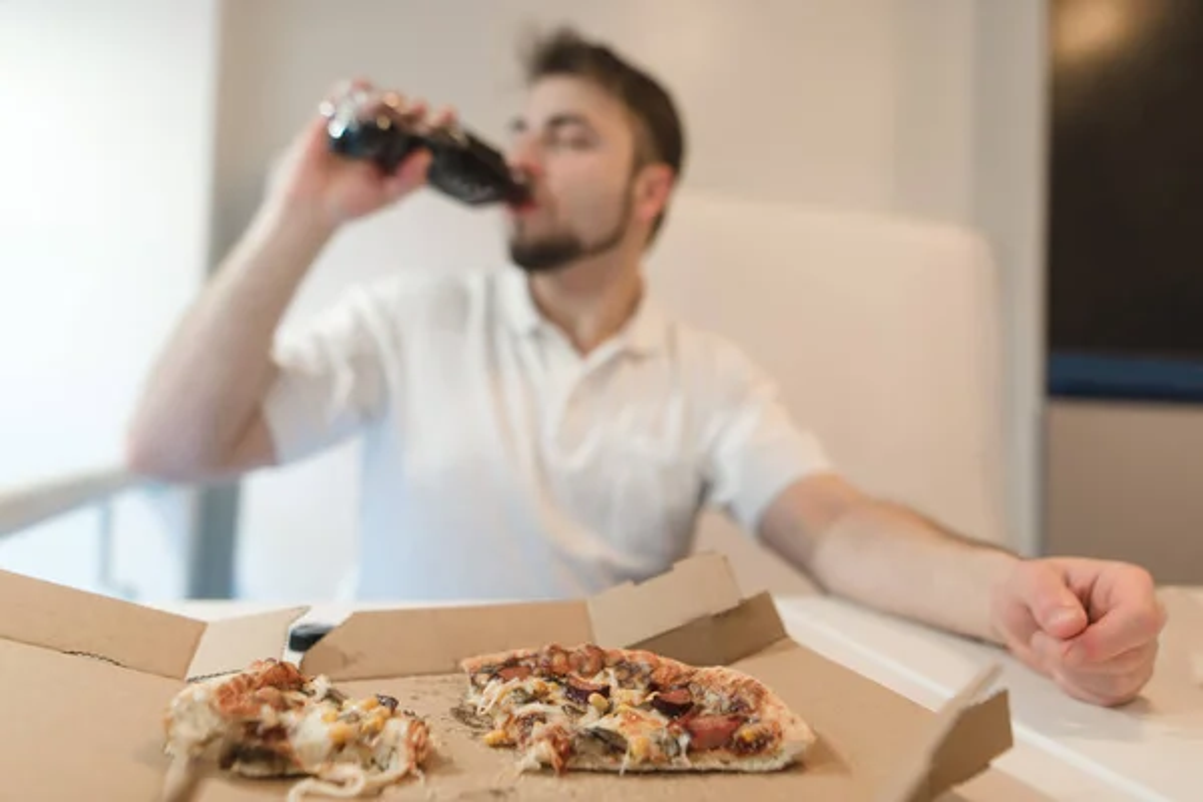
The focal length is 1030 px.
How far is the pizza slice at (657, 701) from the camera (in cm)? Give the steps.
Edges: (456, 717), (809, 726)
Physical size ≈ 14.9 cm
Size in pixels = √((809 − 456)² + (726 − 717)²) = 353 px
Depth = focal length × physical size / size in pixels = 1030 × 14.9 / 353 = 43.5 cm
